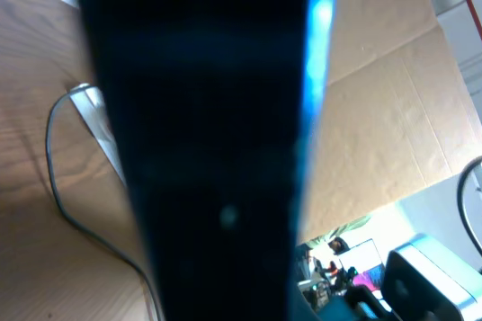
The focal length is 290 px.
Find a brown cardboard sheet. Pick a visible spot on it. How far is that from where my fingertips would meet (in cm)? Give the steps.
Where the fingertips would meet: pixel (250, 265), depth: about 9.5 cm
Brown cardboard sheet: pixel (401, 138), depth: about 82.3 cm
Forward = object depth - fingertip depth = 82.3 - 9.5 = 72.8 cm
Right of the fingertips: about 42.0 cm
Down from the fingertips: about -10.2 cm
Total distance = sqrt(forward^2 + right^2 + down^2) = sqrt(72.8^2 + 42.0^2 + (-10.2)^2) = 84.7 cm
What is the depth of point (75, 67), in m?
0.516
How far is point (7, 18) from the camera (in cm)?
41.3
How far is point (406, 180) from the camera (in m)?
0.847
